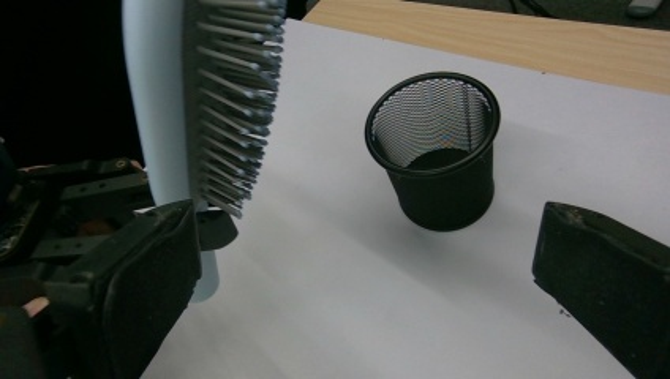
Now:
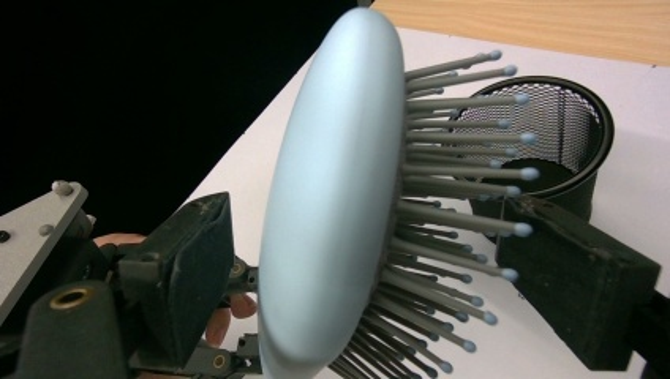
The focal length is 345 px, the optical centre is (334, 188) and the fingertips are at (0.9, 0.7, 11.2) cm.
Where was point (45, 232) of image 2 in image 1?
out of view
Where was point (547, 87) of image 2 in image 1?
[453, 82]
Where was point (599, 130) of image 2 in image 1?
[490, 117]
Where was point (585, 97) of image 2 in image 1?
[481, 90]
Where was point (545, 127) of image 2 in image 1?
[456, 118]
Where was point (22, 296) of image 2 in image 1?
out of view
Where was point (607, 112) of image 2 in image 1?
[495, 102]
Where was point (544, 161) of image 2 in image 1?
[457, 150]
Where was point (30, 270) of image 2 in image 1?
out of view
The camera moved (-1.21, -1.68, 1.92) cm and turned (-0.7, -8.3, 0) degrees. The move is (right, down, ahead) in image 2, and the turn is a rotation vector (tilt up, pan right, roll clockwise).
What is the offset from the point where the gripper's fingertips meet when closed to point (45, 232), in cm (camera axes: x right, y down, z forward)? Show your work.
Same point in image 1: out of view, so can't triangulate
Depth ≈ 12.5 cm
Right of the camera = (x − centre x) × depth / focal length = (45 − 334) × 12.5 / 345 = -10.5 cm
Down from the camera = (y − centre y) × depth / focal length = (232 − 188) × 12.5 / 345 = 1.6 cm
From the fingertips = (right, down, depth) − fingertips = (-10.5, 1.6, 12.5) − (0.9, 0.7, 11.2) = (-11.4, 0.9, 1.3) cm
Would closing now pinch that exact spot? no
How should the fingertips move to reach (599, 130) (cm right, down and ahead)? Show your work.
Same point in image 1: (490, 117)
Lens distortion: small
With the camera's turn undone = (490, 117) rotated by (0.7, 8.3, 0) degrees = (555, 107)
Parallax in x = 555 − 599 = -44 px
Pixels from centre = 555 − 334 = 221 px
Depth = (focal length × move right − pixels from centre × move ahead) / parallax = (345 × (-1.21) − 221 × 1.92) / (-44) = (-417.45 − 424.32) / (-44) = -841.77 / (-44) = 19.1 cm
Right of the camera ≈ 14.9 cm
Down from the camera ≈ -3.3 cm
From the fingertips = (right, down, depth) − fingertips = (14.9, -3.3, 19.1) − (0.9, 0.7, 11.2) = (14.0, -4.0, 7.9) cm
Would closing now pinch that exact spot? no
